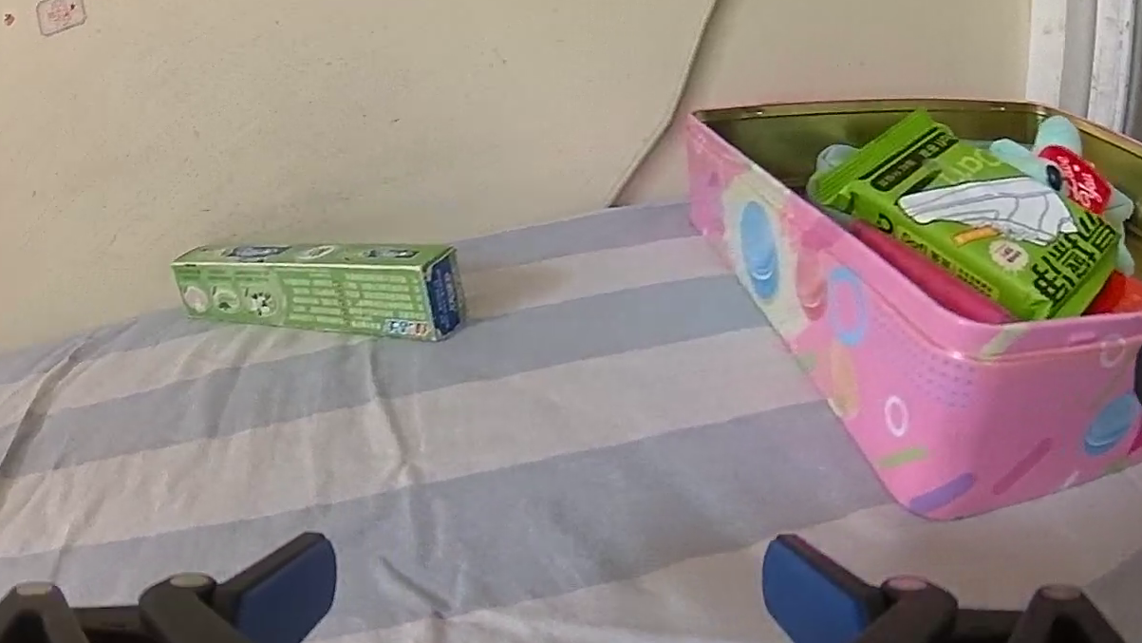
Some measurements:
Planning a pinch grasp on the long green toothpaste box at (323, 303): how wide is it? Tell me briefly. Just about 4.6 cm.
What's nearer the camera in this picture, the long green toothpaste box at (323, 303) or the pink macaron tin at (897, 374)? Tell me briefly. The pink macaron tin is nearer.
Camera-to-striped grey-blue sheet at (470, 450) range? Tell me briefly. It's roughly 26.3 cm from the lens.
